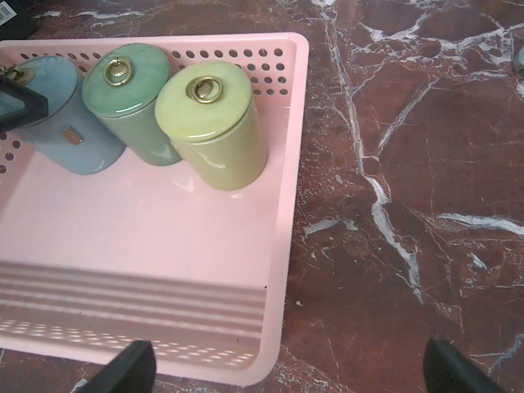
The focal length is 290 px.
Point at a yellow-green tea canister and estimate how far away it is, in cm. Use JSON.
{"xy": [208, 120], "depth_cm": 21.4}
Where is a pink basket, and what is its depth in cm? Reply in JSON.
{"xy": [53, 261], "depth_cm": 28.1}
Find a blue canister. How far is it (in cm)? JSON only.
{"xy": [70, 136], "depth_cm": 27.0}
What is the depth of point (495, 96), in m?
0.307
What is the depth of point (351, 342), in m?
0.226
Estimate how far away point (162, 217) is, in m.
0.288
